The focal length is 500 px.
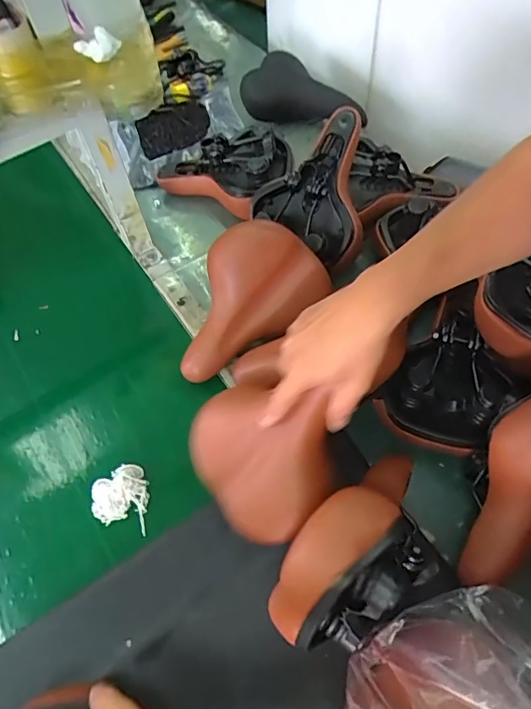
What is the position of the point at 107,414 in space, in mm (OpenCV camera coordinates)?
(-326, 123, 1028)

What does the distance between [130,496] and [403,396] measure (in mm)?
391

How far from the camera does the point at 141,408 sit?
41.89 inches

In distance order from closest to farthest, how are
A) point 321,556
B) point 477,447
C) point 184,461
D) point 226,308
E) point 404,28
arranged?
point 321,556, point 477,447, point 226,308, point 404,28, point 184,461

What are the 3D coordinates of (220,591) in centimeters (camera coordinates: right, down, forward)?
(-5.4, 28.2, 59.1)

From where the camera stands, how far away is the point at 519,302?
23.89 inches

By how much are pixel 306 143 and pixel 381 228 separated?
308mm

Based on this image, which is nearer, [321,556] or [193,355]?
[321,556]

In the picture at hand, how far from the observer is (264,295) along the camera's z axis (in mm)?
696

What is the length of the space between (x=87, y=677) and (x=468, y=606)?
0.42 m

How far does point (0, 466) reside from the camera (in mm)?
990

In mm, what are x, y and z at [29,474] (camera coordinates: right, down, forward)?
(-480, 243, 1010)

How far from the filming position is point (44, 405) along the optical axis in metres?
0.97

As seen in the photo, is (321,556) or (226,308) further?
(226,308)

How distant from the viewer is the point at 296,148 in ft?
3.31

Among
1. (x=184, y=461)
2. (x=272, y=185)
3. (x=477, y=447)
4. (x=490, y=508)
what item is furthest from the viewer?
(x=184, y=461)

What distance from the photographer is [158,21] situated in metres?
1.26

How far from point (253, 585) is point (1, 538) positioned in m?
0.34

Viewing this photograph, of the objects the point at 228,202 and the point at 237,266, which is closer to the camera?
the point at 237,266

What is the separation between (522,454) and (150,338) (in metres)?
0.79

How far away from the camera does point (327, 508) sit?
18.44 inches

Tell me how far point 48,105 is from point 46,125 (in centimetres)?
2.6

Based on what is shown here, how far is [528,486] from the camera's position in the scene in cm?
52.4
